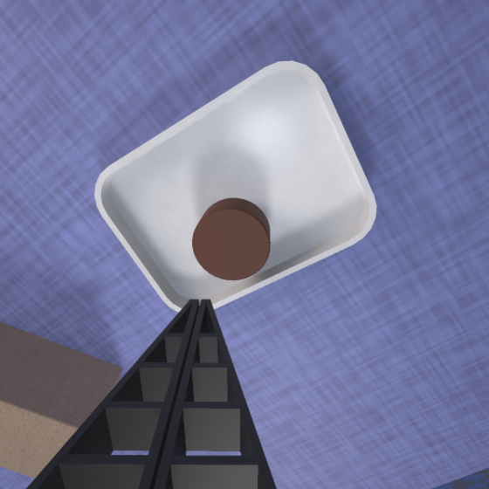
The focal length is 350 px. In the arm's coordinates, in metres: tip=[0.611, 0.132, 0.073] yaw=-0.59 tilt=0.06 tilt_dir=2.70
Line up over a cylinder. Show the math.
Cylinder: at (232, 239)
Going straight down, the gripper lands at: (223, 245)
Offset right in the picture ≈ 0.006 m
Offset up in the picture ≈ 0.005 m
Picture right, in the arm's axes = (cos(yaw), sin(yaw)) = (cos(-0.59), sin(-0.59)) = (0.831, -0.556)
Picture up, in the arm's axes = (-sin(yaw), cos(yaw)) = (0.556, 0.831)
Move = offset right * picture right + offset up * picture up = 0.006 * (0.831, -0.556) + 0.005 * (0.556, 0.831) = (0.008, 0.001) m
Goal = tip + move = (0.611, 0.132) + (0.008, 0.001) = (0.619, 0.133) m
Distance to move = sqrt(0.008^2 + 0.001^2) = 0.008 m
Already lined up (within 0.02 m)? 0.008 < 0.02, so yes
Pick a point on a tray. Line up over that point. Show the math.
Tray: at (251, 161)
Going straight down, the gripper lands at: (223, 245)
Offset right in the picture ≈ 0.018 m
Offset up in the picture ≈ 0.056 m
Picture right, in the arm's axes = (cos(yaw), sin(yaw)) = (cos(-0.59), sin(-0.59)) = (0.831, -0.556)
Picture up, in the arm's axes = (-sin(yaw), cos(yaw)) = (0.556, 0.831)
Move = offset right * picture right + offset up * picture up = 0.018 * (0.831, -0.556) + 0.056 * (0.556, 0.831) = (0.046, 0.037) m
Goal = tip + move = (0.611, 0.132) + (0.046, 0.037) = (0.657, 0.169) m
Distance to move = sqrt(0.046^2 + 0.037^2) = 0.059 m
Already lined up (within 0.02 m)? 0.059 >= 0.02, so no
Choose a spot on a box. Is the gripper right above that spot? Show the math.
Box: at (44, 396)
Going straight down, the gripper lands at: (223, 245)
Offset right in the picture ≈ -0.144 m
Offset up in the picture ≈ -0.123 m
Picture right, in the arm's axes = (cos(yaw), sin(yaw)) = (cos(-0.59), sin(-0.59)) = (0.831, -0.556)
Picture up, in the arm's axes = (-sin(yaw), cos(yaw)) = (0.556, 0.831)
Move = offset right * picture right + offset up * picture up = -0.144 * (0.831, -0.556) + (-0.123) * (0.556, 0.831) = (-0.188, -0.022) m
Goal = tip + move = (0.611, 0.132) + (-0.188, -0.022) = (0.423, 0.110) m
Distance to move = sqrt((-0.188)^2 + (-0.022)^2) = 0.189 m
Lined up (within 0.02 m)? 0.189 >= 0.02, so no
